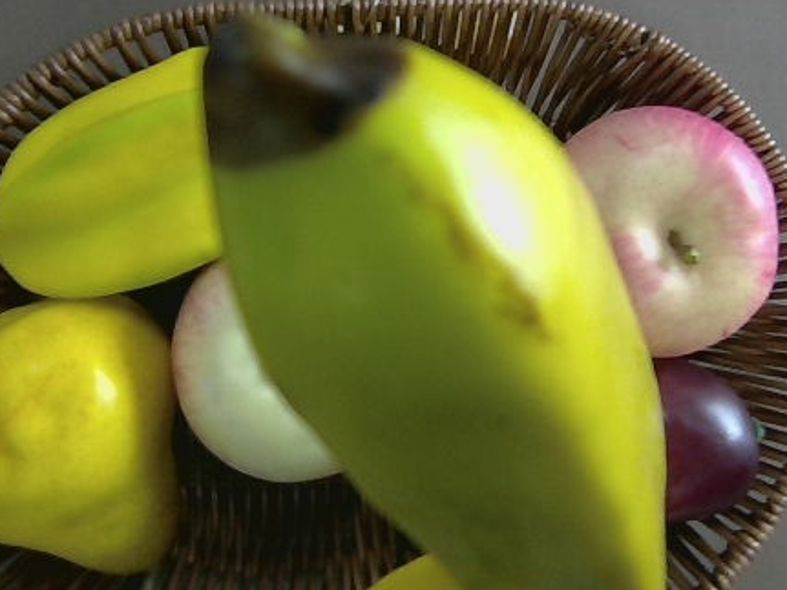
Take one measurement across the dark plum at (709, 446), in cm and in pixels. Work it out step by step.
Physical size ≈ 4.5 cm
Edge pixels: (704, 370), (715, 512)
Apparent size = √((715 − 704)² + (512 − 370)²) = 142 px
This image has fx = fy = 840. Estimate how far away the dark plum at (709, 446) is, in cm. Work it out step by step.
Depth = focal length × physical size ÷ apparent size = 840 × 4.5 ÷ 142 = 26.6 cm
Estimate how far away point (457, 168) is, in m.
0.096
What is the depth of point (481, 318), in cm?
9.5
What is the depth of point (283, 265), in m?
0.094
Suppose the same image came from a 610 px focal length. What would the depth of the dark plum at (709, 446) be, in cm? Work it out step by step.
Depth = focal length × physical size ÷ apparent size = 610 × 4.5 ÷ 142 = 19.3 cm
